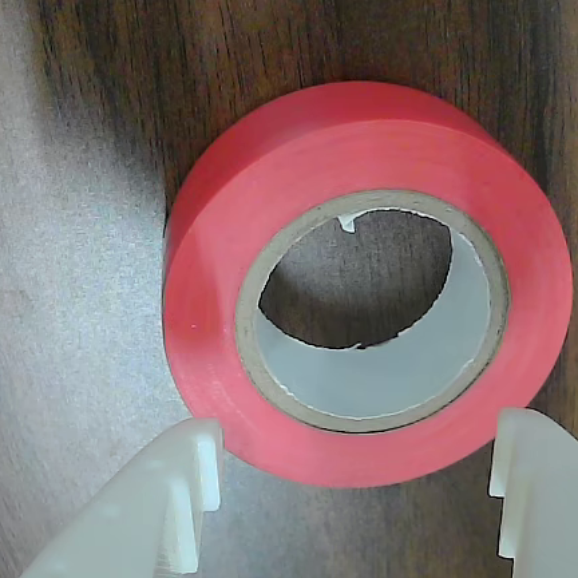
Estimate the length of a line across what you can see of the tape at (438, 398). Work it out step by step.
Physical size ≈ 13.0 cm
Opposite edges: (165, 284), (571, 284)
Size in the image = 571 − 165 = 406 px
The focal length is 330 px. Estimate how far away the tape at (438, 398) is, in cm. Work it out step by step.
Distance = focal length × physical size ÷ size in the image = 330 × 13.0 ÷ 406 = 10.6 cm
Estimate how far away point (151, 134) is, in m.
0.117
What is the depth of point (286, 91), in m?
0.118
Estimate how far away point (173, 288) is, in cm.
9.8
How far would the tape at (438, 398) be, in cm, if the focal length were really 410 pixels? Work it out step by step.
Distance = focal length × physical size ÷ size in the image = 410 × 13.0 ÷ 406 = 13.1 cm
